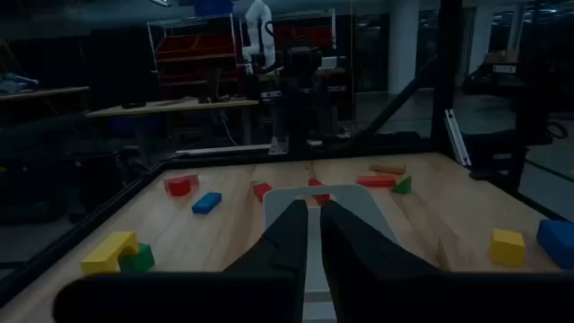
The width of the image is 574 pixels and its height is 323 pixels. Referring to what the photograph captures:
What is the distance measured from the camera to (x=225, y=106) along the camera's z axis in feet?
9.036

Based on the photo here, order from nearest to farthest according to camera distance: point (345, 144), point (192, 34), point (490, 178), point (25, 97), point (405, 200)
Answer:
point (405, 200)
point (490, 178)
point (345, 144)
point (25, 97)
point (192, 34)

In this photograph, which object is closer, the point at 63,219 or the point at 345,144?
the point at 345,144

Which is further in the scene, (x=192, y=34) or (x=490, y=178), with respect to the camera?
(x=192, y=34)

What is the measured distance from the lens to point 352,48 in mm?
4464

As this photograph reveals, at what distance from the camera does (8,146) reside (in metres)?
2.683

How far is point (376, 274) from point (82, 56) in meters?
4.686

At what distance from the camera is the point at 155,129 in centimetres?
367.4

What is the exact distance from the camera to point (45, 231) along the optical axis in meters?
2.219

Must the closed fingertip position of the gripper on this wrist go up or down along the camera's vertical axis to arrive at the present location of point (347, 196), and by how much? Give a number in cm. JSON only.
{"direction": "down", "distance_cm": 2.6}

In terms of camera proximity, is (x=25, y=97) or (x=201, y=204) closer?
(x=201, y=204)

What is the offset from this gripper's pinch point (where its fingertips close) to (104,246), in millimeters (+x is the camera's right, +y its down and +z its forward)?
(-229, 78, 231)

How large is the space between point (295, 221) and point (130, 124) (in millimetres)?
4033

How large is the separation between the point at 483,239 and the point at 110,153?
2.504m

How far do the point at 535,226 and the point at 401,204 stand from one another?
184mm

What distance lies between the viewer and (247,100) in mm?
2839

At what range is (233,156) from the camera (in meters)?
0.794

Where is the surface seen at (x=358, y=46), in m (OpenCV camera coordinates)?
(1.063, -1.816, 4.449)

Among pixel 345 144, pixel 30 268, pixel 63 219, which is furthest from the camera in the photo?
pixel 63 219

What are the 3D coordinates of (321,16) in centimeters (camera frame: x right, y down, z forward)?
(47.8, -217.9, 426.3)

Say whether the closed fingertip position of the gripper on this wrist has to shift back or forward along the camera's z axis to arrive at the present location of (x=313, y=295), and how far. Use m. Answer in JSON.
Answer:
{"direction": "forward", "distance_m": 0.205}

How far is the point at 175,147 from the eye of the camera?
370.1cm

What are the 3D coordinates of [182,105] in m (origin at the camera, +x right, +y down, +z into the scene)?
(-1.068, -0.590, 2.900)

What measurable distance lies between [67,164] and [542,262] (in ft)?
9.106

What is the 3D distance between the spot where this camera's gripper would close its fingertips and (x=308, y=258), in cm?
28.7

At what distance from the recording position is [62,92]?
10.637ft

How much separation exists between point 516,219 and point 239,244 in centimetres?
41.6
